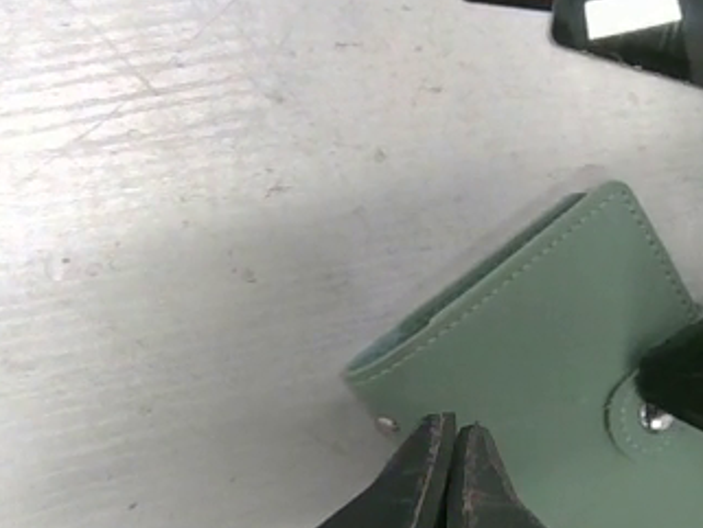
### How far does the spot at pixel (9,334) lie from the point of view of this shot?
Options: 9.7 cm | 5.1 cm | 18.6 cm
18.6 cm

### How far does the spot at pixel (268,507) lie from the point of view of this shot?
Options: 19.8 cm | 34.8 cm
19.8 cm

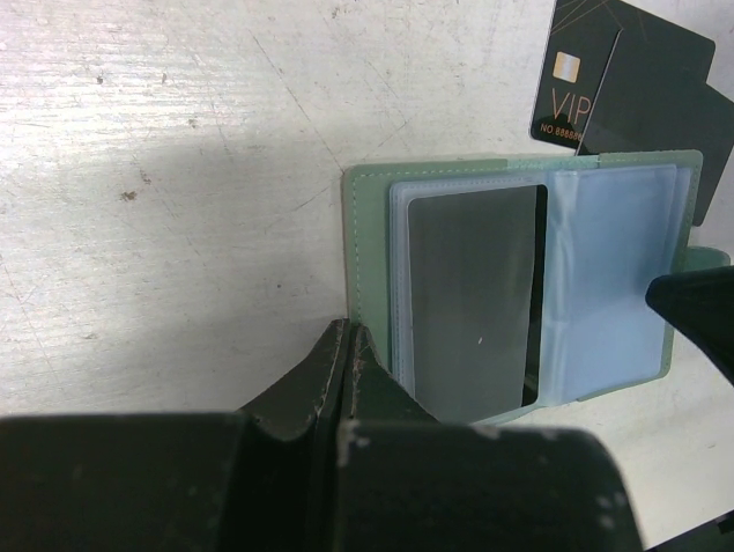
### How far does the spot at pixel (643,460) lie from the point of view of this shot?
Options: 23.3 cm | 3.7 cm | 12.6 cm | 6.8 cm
23.3 cm

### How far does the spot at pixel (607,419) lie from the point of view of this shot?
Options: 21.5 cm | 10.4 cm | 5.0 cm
21.5 cm

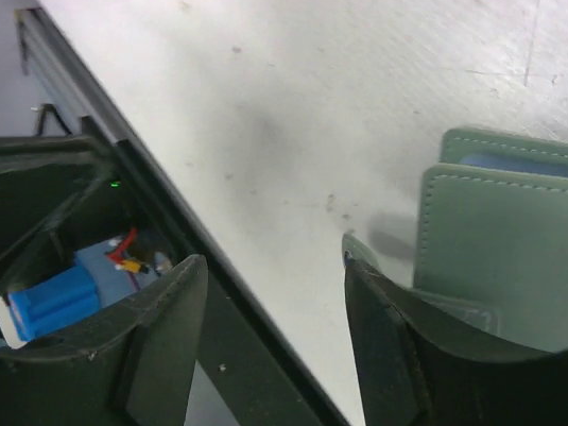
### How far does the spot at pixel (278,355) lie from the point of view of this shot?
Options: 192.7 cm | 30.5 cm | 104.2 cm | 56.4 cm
30.5 cm

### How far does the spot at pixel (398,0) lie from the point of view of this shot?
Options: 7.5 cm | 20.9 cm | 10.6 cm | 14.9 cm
14.9 cm

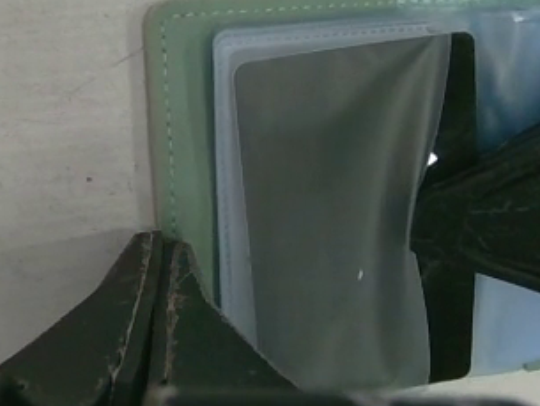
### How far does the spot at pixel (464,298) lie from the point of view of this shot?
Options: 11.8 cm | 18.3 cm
18.3 cm

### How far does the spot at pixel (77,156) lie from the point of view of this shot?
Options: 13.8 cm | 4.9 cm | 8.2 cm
13.8 cm

